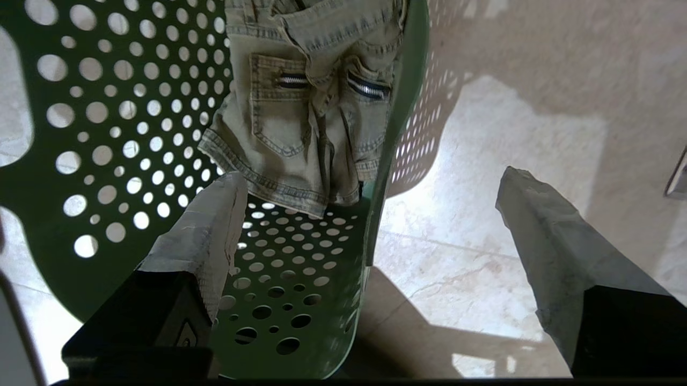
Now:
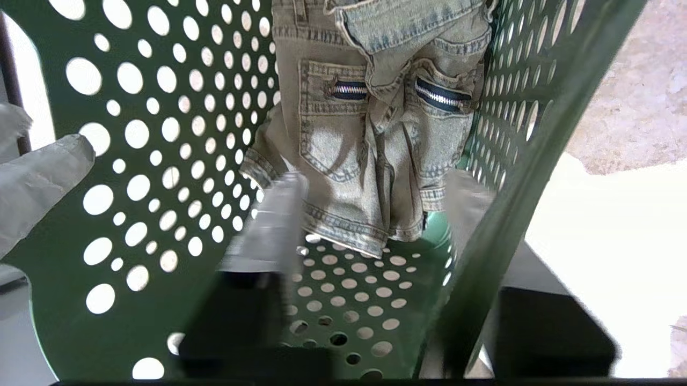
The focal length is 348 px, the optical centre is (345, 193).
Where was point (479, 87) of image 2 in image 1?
[396, 79]
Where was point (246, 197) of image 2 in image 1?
[206, 170]
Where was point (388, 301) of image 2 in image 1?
[328, 250]
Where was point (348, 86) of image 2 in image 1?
[291, 77]
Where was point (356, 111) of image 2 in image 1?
[298, 98]
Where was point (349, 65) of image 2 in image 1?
[292, 59]
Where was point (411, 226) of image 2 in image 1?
[349, 193]
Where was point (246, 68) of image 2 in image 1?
[202, 61]
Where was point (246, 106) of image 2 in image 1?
[202, 92]
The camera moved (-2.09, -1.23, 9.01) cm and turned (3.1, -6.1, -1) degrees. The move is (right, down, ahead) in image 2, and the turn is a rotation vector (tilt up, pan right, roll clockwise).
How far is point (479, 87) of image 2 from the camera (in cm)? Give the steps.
Same point in image 1: (396, 79)
Lens distortion: small
Without the rotation = (396, 79) rotated by (-3.1, 6.1, 1) degrees = (435, 99)
Shift in x = 435 − 479 = -44 px
Pixels from centre = 435 − 345 = 90 px
Depth = (focal length × move right − pixels from centre × move ahead) ÷ shift = (348 × (-2.09) − 90 × 9.01) ÷ (-44) = (-727.32 − 810.9) ÷ (-44) = -1538.22 ÷ (-44) = 35.0 cm
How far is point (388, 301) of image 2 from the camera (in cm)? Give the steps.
Same point in image 1: (328, 250)
Lens distortion: small
Without the rotation = (328, 250) rotated by (-3.1, 6.1, 1) degrees = (364, 270)
Shift in y = 270 − 301 = -31 px
Pixels from centre = 270 − 193 = 77 px
Depth = (focal length × move down − pixels from centre × move ahead) ÷ shift = (348 × (-1.23) − 77 × 9.01) ÷ (-31) = (-428.04 − 693.77) ÷ (-31) = -1121.81 ÷ (-31) = 36.2 cm
